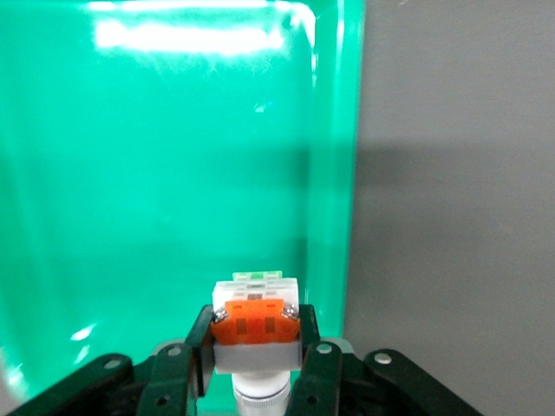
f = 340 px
Query: Would point 405,58 be more than 9 centimetres from the camera in this shot? Answer yes or no.
Result: yes
Query: Find the distance between the orange block located at 257,319 and the camera. (in cm) No need to be exact. Answer in a sentence.
Result: The camera's distance to the orange block located at 257,319 comes out to 14 centimetres.
Query: Say the depth of point 128,359. (in cm) No need to be exact. Answer in a sentence.
Result: From the lens, point 128,359 is about 11 centimetres away.
Query: What's the straight distance from point 432,192 over to point 288,196 (cm)? No need to be exact. Answer in a sentence.
Result: The segment joining point 432,192 and point 288,196 has a length of 10 centimetres.
Query: How much farther off is point 288,196 than point 290,295 (cm)? No need to be exact. Answer in a sentence.
Result: Point 288,196 is farther from the camera than point 290,295 by 10 centimetres.
Query: what is distance of point 432,192 to the camera
(in cm) No need to be exact. Answer in a sentence.
Result: Point 432,192 has a depth from the camera of 24 centimetres.
Query: How far away does point 52,330 sit from the point where this was shot (cm)? No need to be exact. Answer in a sentence.
Result: Point 52,330 appears at a camera distance of 28 centimetres.
